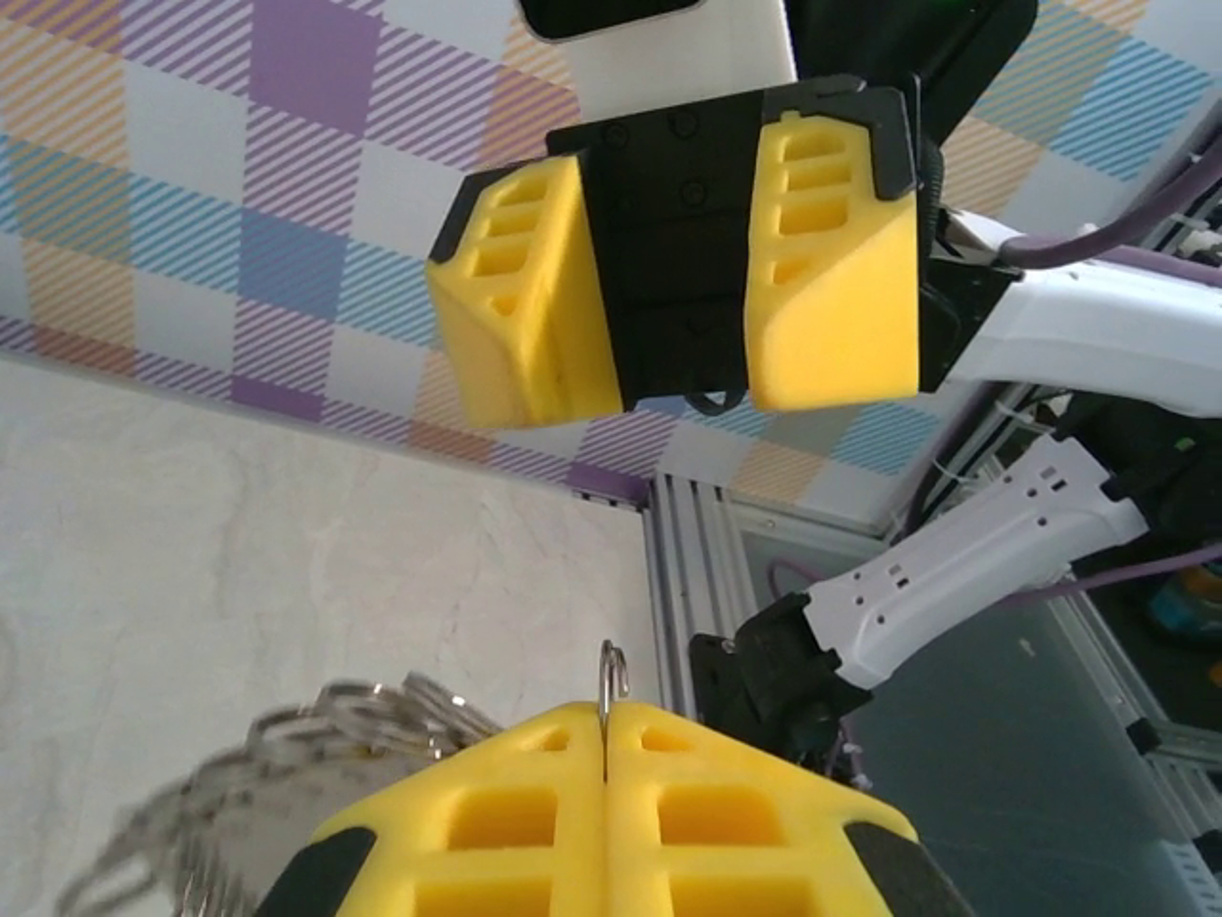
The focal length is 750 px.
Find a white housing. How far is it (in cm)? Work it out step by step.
Position in the image: (659, 48)
Edge pixels: (569, 76), (787, 33)
Apparent span = √((787 - 569)² + (76 - 33)²) = 222 px
True span ≈ 4.9 cm
Depth = focal length × true span / apparent span = 750 × 4.9 / 222 = 16.6 cm
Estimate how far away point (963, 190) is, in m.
0.635
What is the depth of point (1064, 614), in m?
0.872
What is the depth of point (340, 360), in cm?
72.2
